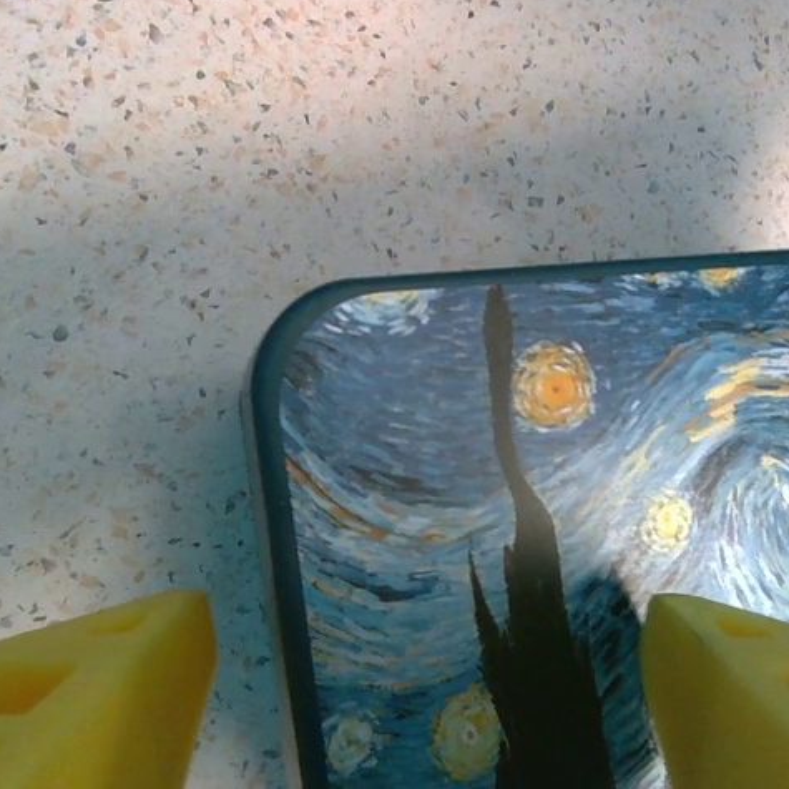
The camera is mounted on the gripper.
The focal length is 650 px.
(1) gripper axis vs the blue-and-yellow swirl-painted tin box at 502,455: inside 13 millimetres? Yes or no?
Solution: No
